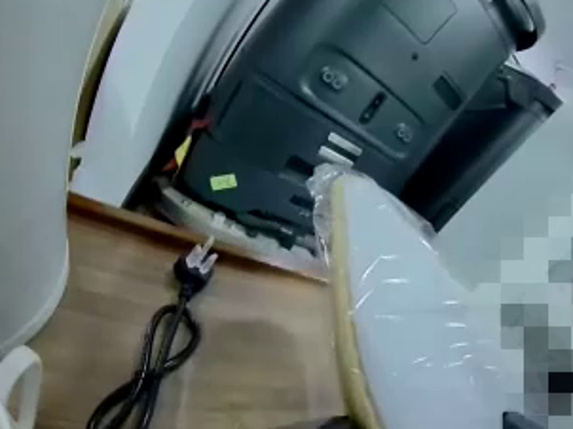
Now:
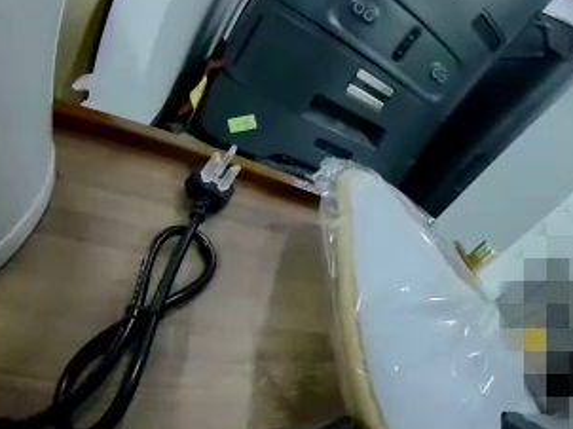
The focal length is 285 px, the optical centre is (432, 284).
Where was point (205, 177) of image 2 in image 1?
[190, 263]
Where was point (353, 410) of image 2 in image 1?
on the gripper
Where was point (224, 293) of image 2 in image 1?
[209, 358]
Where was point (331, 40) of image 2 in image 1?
[303, 107]
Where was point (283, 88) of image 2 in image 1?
[260, 149]
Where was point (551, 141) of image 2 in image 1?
[509, 191]
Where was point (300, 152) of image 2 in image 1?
[277, 208]
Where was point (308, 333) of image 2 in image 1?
[274, 388]
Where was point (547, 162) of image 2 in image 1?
[505, 211]
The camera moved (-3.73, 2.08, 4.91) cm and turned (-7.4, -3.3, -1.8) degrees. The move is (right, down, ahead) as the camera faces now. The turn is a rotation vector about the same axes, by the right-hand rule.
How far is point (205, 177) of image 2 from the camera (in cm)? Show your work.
In image 1: (190, 263)
Lens distortion: too large to triangulate
Depth ≈ 15.0 cm
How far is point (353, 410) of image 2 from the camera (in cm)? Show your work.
In image 1: it moves with the camera, so can't triangulate
Depth ≈ 9.1 cm
